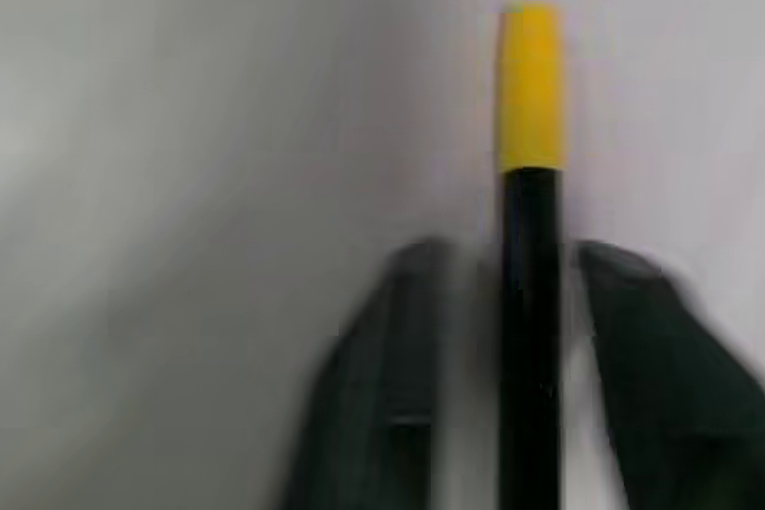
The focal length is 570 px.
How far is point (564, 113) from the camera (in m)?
0.115
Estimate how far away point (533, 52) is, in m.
0.109
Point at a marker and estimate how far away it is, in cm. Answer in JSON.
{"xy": [530, 349], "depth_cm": 9.0}
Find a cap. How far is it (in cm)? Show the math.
Pixel: (530, 88)
Opposite edges: (496, 87), (565, 87)
Size in the image = 565 - 496 = 69 px
Real size: about 1.3 cm
Distance = focal length * real size / size in the image = 570 * 1.3 / 69 = 10.7 cm
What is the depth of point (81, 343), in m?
0.090
